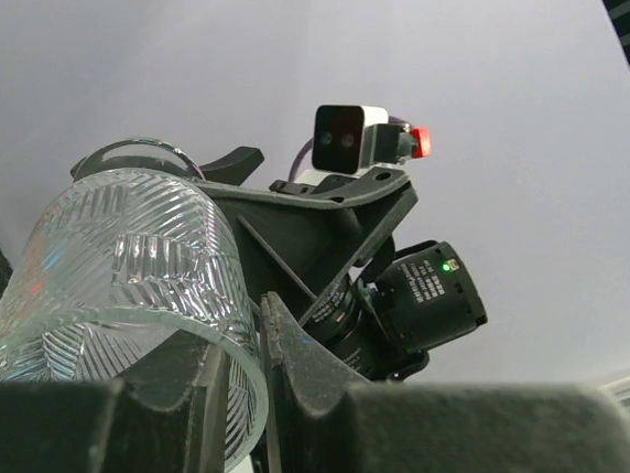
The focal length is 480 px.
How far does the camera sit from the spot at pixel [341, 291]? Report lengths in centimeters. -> I'd estimate 27.7 cm.
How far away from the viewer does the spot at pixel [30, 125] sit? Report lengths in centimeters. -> Somewhere near 75.9 cm.
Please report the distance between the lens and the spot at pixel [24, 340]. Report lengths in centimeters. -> Its depth is about 9.6 cm.
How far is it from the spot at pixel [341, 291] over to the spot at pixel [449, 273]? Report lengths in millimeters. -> Close to 67 mm.
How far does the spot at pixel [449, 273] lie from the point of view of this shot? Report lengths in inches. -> Estimated at 11.5 in.
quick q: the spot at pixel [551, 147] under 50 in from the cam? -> yep
